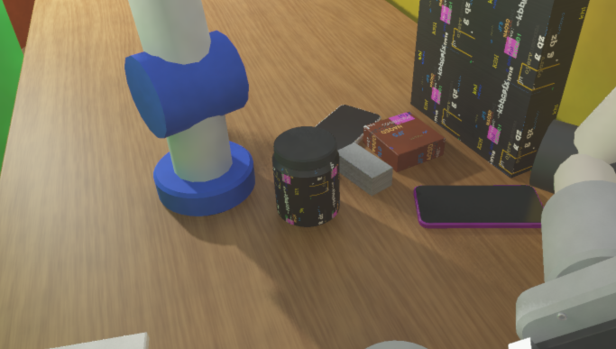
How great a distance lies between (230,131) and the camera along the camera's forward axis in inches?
30.72

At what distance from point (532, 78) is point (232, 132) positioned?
415mm

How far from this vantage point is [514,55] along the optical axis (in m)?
0.597

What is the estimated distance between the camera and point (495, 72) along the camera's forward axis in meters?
0.633

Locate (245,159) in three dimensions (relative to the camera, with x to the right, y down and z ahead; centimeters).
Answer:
(-7.7, -1.9, 66.2)

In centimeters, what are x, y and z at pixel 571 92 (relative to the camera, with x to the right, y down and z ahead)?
(46.5, -14.5, 91.3)

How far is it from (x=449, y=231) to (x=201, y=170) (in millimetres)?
293

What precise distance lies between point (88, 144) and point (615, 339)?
69.7 cm

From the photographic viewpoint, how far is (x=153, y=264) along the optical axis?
0.574m

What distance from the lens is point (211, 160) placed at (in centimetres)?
61.6

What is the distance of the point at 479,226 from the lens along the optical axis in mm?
593

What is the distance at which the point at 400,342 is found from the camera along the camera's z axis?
0.454 metres

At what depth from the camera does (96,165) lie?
724 millimetres

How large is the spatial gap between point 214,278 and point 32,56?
2.302 ft

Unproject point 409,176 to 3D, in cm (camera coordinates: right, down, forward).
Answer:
(13.2, 0.2, 67.8)

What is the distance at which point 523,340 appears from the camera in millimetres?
286
